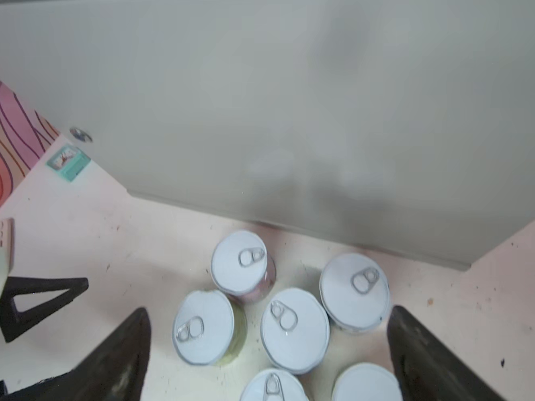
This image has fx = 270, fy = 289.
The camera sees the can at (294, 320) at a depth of 29.2 centimeters.
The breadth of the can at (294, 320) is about 7.3 centimeters.
